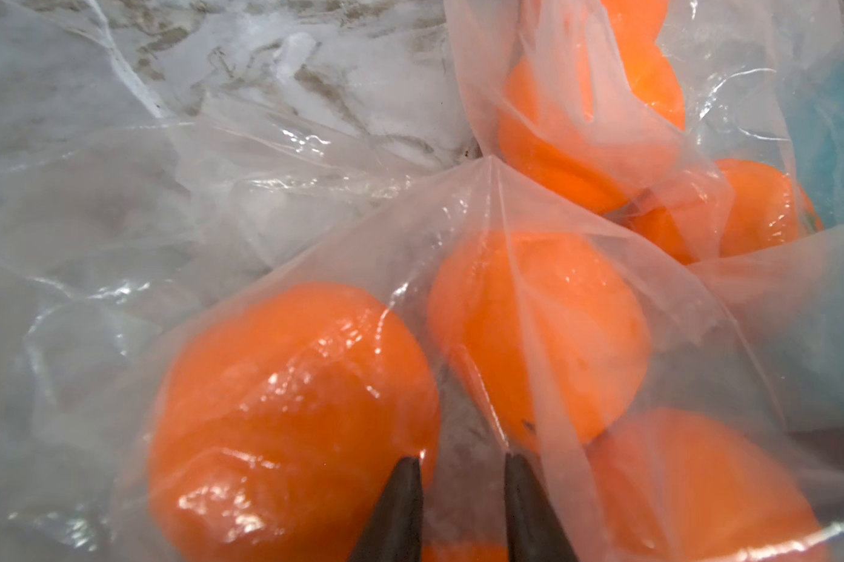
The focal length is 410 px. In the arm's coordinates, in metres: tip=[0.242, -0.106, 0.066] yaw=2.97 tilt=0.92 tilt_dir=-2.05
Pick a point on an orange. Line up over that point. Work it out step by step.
Orange: at (300, 399)
Where the gripper would land: (407, 461)
Error right in the image ≈ -0.038 m
Error up in the image ≈ 0.016 m
Image right, in the arm's axes = (cos(yaw), sin(yaw)) = (cos(2.97), sin(2.97)) = (-0.985, 0.171)
Image up, in the arm's axes = (-sin(yaw), cos(yaw)) = (-0.171, -0.985)
Move = error right · image right + error up · image up = -0.038 · (-0.985, 0.171) + 0.016 · (-0.171, -0.985) = (0.035, -0.022) m
Target = tip + move = (0.242, -0.106) + (0.035, -0.022) = (0.277, -0.128) m
Length of the move = √(0.035² + (-0.022)²) = 0.041 m
Lined up already (within 0.02 m)? 0.041 ≥ 0.02, so no
